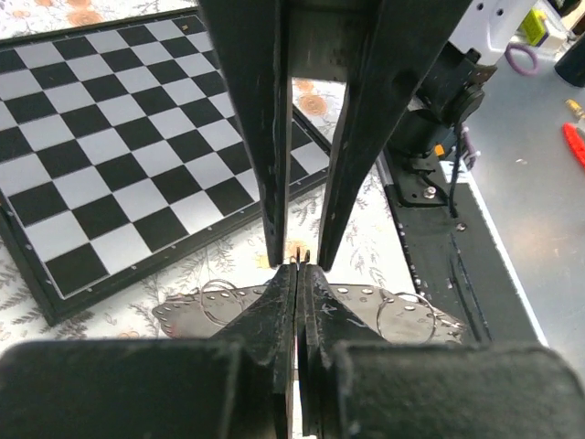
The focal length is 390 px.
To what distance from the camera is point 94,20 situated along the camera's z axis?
50.5 cm

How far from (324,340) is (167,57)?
47.2 cm

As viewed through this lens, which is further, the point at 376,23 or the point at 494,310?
the point at 494,310

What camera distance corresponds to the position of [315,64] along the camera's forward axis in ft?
0.419

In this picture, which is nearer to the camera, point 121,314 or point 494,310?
point 121,314

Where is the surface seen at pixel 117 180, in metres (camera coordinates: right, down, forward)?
(-0.158, -0.035, 0.361)

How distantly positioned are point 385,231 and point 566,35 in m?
0.700

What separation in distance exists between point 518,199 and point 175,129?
0.432 m

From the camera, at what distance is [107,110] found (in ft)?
1.323

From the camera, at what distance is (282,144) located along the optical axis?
0.125 metres

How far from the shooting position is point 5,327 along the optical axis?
0.972 feet

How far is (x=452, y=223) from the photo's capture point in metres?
0.451

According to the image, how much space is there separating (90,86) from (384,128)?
0.398 metres

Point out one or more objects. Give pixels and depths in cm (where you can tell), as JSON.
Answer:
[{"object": "grey flat strap", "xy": [394, 311]}, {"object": "chessboard", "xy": [83, 137], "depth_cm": 37.8}]

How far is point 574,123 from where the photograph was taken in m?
0.637

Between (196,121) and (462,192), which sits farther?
(462,192)

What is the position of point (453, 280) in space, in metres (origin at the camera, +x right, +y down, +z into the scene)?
(0.171, 0.064, 0.407)

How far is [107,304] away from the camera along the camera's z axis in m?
0.322
